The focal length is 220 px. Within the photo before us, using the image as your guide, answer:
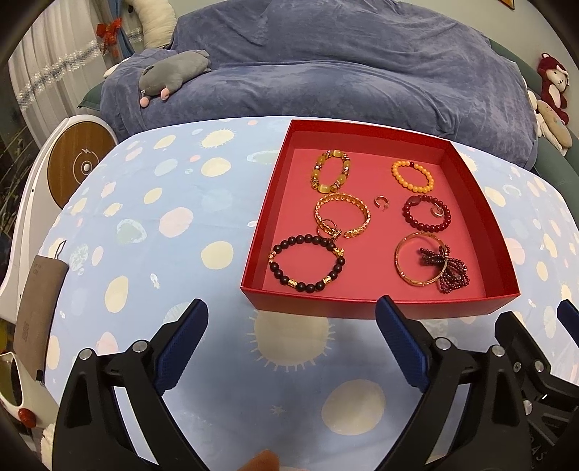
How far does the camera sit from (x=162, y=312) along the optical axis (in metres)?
0.181

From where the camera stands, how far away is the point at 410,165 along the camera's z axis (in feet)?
0.921

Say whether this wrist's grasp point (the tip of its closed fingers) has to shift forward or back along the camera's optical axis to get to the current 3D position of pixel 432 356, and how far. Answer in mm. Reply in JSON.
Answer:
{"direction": "back", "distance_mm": 70}

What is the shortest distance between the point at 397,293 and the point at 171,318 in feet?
0.690

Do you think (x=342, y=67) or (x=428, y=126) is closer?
(x=428, y=126)

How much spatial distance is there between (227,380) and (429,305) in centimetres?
16.4

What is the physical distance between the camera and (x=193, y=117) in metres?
0.766

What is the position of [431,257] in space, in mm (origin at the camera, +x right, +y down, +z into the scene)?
(138, 22, 187)

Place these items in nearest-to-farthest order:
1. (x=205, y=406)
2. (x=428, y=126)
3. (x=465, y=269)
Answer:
1. (x=205, y=406)
2. (x=465, y=269)
3. (x=428, y=126)

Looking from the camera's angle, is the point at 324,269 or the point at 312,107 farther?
the point at 312,107

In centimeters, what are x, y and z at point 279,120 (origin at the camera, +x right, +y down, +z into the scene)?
(-2.0, -21.8, 38.2)

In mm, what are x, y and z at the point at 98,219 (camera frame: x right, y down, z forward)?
(-317, -26, 267)

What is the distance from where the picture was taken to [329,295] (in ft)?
0.607

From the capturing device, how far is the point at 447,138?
659mm

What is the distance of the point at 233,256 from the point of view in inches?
8.45

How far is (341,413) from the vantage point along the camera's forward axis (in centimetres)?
12.6

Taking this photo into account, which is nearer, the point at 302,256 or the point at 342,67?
the point at 302,256

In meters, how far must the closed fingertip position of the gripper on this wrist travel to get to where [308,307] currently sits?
0.032

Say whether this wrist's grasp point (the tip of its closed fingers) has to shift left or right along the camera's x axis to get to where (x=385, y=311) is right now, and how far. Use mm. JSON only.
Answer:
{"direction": "right", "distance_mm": 46}

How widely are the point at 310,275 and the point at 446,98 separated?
98.1cm

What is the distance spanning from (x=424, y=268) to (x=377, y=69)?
41.32 inches

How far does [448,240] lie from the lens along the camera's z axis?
0.206 meters

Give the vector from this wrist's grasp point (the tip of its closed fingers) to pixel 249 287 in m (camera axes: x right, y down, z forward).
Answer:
(-0.029, 0.003, 0.026)

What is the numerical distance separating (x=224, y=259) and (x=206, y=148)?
0.230 meters

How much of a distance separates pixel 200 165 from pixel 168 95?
78.3 cm

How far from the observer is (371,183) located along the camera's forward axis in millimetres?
263

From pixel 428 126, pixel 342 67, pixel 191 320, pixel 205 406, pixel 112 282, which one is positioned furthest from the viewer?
pixel 342 67
